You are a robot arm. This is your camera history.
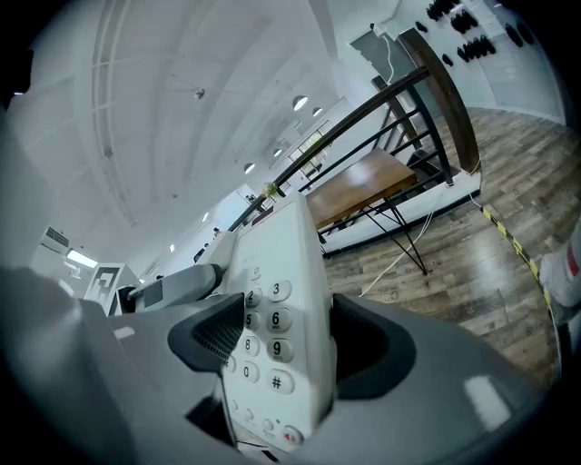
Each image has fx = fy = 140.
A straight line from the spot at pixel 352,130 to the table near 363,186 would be 2.7 m long.
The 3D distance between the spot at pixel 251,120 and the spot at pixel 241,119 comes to 0.5 m.
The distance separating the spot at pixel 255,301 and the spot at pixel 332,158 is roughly 3.3 m.
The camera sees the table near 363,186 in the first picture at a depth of 0.8 m.
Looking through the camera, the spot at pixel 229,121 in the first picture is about 4.5 m away.
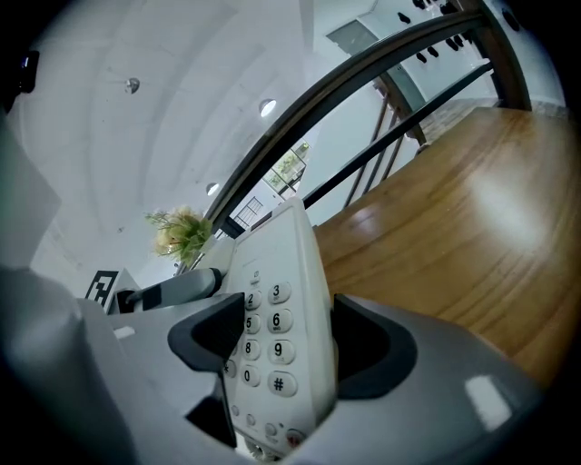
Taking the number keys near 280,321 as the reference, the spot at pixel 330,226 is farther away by 0.4 m.
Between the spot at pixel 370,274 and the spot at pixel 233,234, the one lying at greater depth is the spot at pixel 233,234.
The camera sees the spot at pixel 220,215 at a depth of 0.7 m.
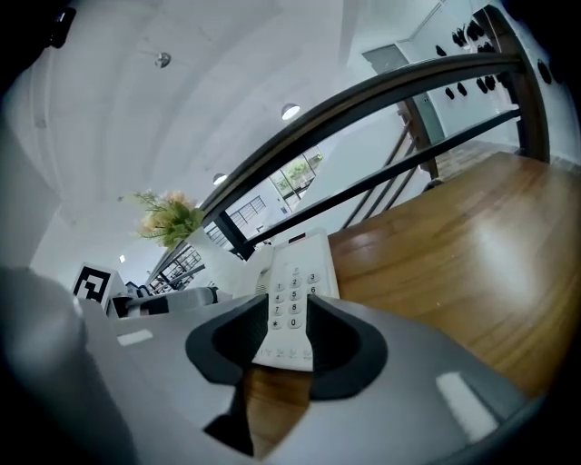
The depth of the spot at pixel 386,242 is 0.3 m.
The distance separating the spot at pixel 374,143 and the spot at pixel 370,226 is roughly 2.2 m.
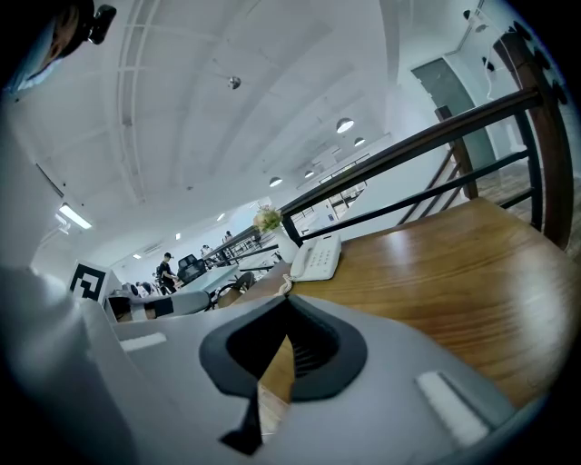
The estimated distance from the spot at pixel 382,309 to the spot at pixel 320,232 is 0.9 m.
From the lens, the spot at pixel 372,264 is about 0.5 m away.
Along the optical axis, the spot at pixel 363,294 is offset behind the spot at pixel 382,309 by 0.1 m.
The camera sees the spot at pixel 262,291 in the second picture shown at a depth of 0.1 m.
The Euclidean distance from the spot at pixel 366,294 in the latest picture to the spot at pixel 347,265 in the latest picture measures 0.2 m.
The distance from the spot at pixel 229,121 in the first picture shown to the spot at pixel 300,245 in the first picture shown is 6.8 m.
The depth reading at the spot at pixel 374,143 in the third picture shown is 1.8 m.
